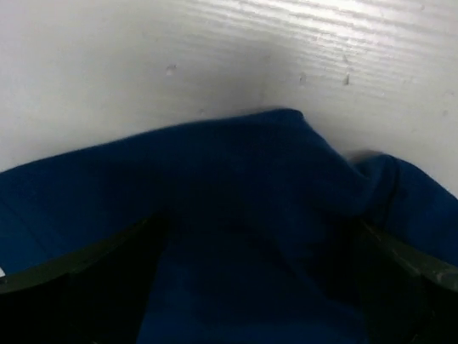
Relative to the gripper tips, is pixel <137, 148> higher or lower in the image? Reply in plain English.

Pixel <137, 148> is higher in the image.

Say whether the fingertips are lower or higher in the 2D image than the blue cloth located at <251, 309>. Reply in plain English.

In the 2D image, the fingertips appear higher than the blue cloth located at <251, 309>.

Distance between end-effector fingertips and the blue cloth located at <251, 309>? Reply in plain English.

Distance from the fingertips to the blue cloth located at <251, 309>: 0.042m.

